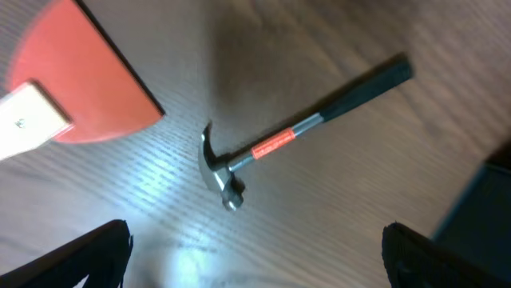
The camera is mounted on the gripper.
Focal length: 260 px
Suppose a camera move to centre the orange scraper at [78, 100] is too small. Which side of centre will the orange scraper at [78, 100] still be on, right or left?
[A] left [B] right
A

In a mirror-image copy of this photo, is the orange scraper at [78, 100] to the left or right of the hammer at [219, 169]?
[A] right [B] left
A

